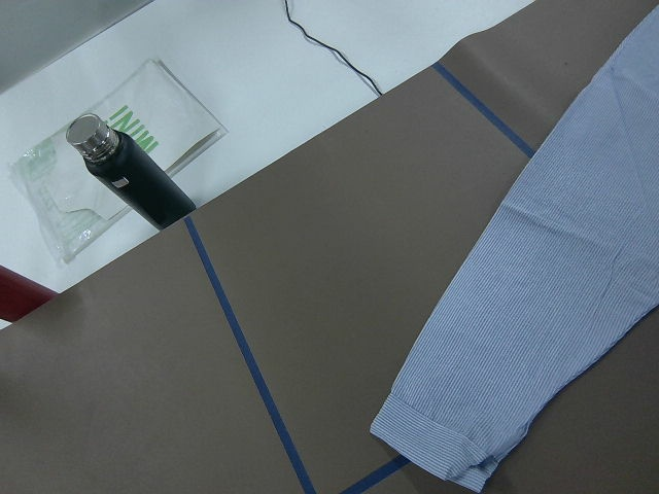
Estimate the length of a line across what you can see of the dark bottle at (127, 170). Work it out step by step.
Actual size ≈ 6.8 cm
Edge pixels: (110, 188), (145, 153)
Size in the image = √((145 − 110)² + (188 − 153)²) = 49 px
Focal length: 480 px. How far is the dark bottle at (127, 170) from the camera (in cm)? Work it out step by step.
Distance from the camera = focal length × actual size ÷ size in the image = 480 × 6.8 ÷ 49 = 66.6 cm
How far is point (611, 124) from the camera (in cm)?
55.0
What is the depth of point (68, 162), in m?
0.927
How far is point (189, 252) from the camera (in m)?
0.623
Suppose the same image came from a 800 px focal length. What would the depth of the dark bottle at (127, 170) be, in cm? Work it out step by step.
Distance from the camera = focal length × actual size ÷ size in the image = 800 × 6.8 ÷ 49 = 111.0 cm
